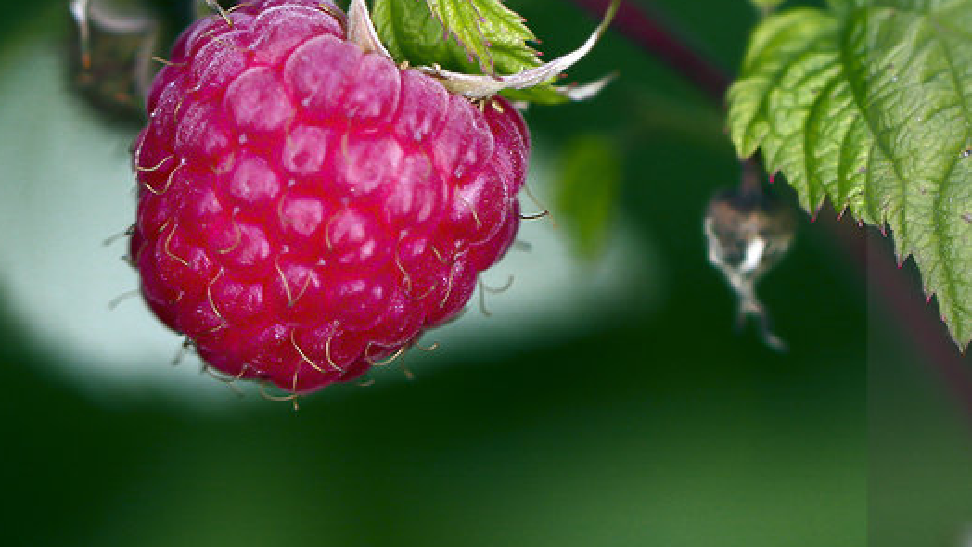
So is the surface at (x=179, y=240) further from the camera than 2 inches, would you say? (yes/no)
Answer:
yes
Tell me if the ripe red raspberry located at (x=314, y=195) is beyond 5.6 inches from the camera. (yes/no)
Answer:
no
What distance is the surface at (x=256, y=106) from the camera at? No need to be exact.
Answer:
3 inches
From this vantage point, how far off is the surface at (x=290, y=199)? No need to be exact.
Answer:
3 inches
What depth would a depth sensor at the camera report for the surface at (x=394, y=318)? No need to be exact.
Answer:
3 inches
